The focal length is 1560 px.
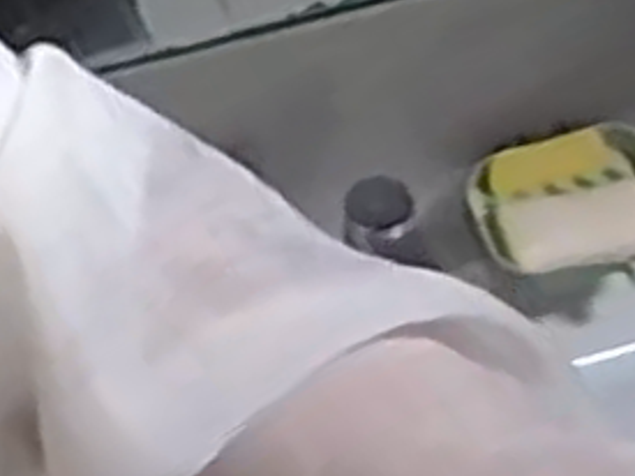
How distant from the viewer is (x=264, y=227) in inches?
12.73

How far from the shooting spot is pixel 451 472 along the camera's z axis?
0.284 m

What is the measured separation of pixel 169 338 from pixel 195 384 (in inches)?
0.42

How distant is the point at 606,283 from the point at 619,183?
0.215 feet

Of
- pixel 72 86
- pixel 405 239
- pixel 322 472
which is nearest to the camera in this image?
pixel 322 472

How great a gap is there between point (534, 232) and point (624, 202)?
0.074m

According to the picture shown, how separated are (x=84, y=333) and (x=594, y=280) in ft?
2.556

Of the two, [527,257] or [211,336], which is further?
[527,257]

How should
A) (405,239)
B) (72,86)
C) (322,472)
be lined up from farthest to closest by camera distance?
(405,239), (72,86), (322,472)

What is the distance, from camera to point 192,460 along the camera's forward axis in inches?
11.18

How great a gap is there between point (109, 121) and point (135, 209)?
0.069ft

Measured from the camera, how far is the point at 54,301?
0.950 feet

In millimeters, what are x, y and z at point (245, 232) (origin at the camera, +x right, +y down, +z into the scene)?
(-15, -1, 319)

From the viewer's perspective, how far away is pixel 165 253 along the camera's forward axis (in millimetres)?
304

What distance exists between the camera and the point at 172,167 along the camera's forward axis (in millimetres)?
323

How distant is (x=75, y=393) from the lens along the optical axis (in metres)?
0.286

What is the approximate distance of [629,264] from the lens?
1.022 meters

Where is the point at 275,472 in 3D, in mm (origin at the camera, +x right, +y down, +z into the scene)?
(-8, 43, 284)

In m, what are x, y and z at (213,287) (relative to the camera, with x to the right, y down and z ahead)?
(-0.020, 0.010, 0.304)

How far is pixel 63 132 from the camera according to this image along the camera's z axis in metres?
0.306

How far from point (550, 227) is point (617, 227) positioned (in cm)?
4.6

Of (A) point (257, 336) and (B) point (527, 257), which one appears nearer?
(A) point (257, 336)
